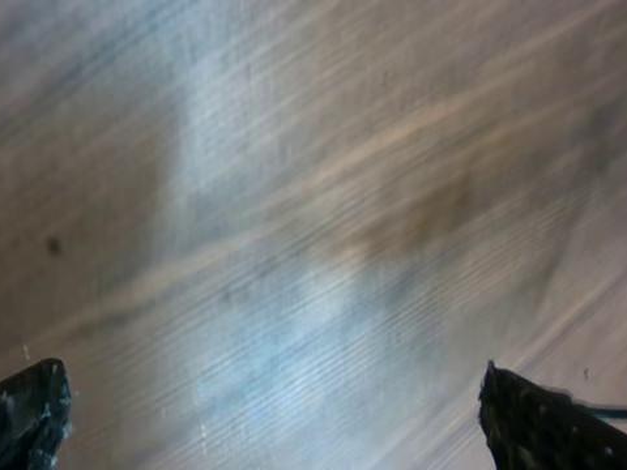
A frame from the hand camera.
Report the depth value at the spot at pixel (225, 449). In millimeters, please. Close to 210 millimeters.
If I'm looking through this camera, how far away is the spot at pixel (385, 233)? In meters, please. Roughly 0.212 meters from the viewpoint.
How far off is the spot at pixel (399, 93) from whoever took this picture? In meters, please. I'd estimate 0.195 meters.
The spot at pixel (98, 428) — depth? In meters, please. Close to 0.182 meters.
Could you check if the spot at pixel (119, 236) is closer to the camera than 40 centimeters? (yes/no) yes
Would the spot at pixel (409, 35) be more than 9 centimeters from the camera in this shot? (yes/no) yes
